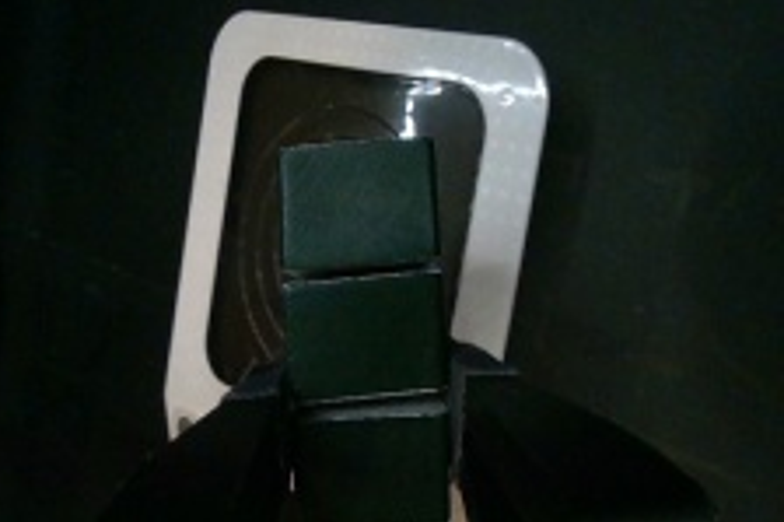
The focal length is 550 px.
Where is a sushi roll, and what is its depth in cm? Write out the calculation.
Location: (362, 225)
Edges: (283, 208), (433, 202)
Apparent size = √((433 - 283)² + (208 - 202)²) = 150 px
Actual size ≈ 3.5 cm
Depth = focal length · actual size / apparent size = 550 · 3.5 / 150 = 12.8 cm
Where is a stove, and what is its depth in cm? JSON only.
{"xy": [502, 89], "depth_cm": 20.4}
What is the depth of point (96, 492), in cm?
33.8
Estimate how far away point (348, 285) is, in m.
0.126
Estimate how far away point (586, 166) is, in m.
0.212
